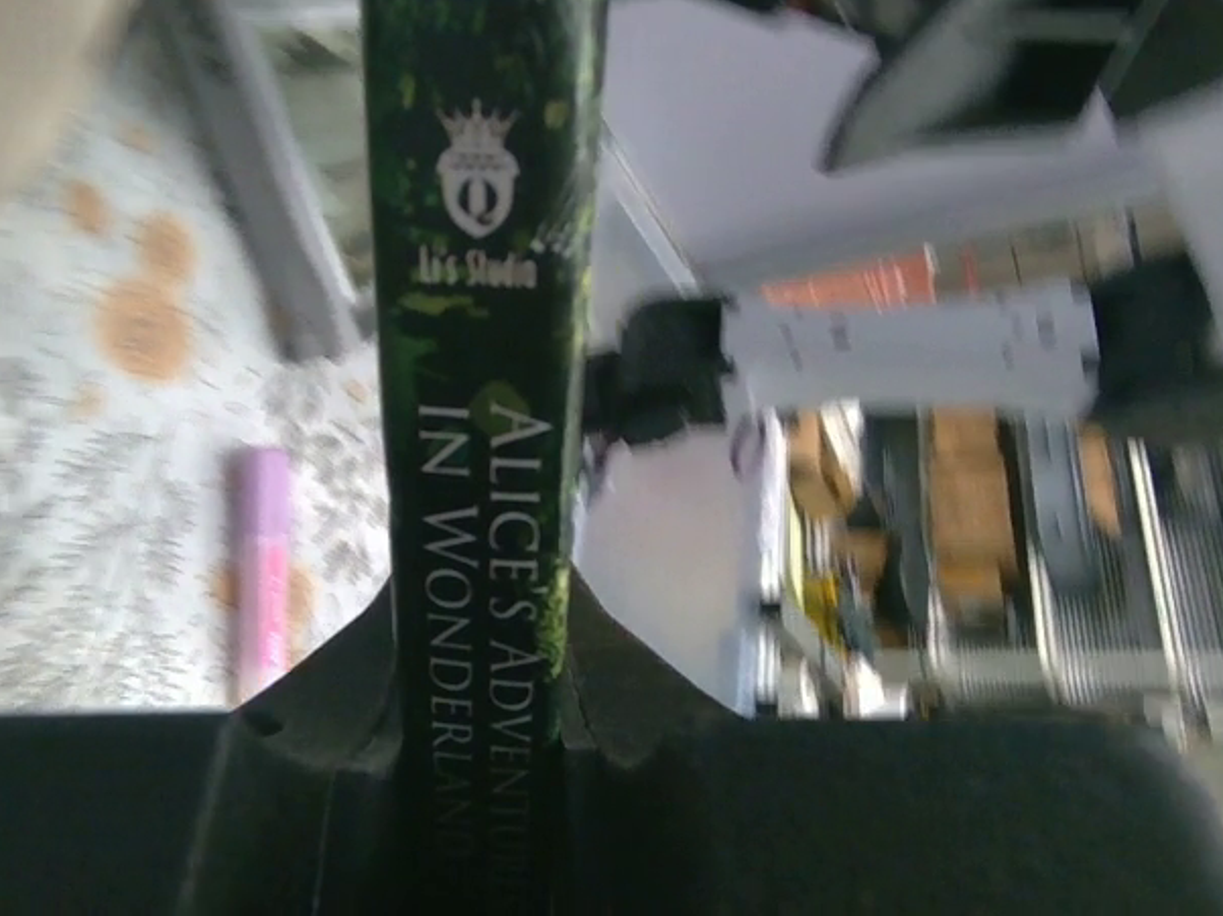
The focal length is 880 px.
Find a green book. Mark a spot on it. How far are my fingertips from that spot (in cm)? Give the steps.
Where the fingertips would meet: at (494, 548), depth: about 14.9 cm
Green book: at (484, 348), depth: about 6.2 cm
Ahead = object depth - fingertip depth = 6.2 - 14.9 = -8.7 cm
Right of the fingertips: about 0.1 cm
Down from the fingertips: about -2.5 cm
Straight-line distance = sqrt(ahead^2 + right^2 + down^2) = sqrt((-8.7)^2 + 0.1^2 + (-2.5)^2) = 9.1 cm
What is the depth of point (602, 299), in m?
0.754
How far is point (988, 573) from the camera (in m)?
2.977
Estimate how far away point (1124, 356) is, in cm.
44.1
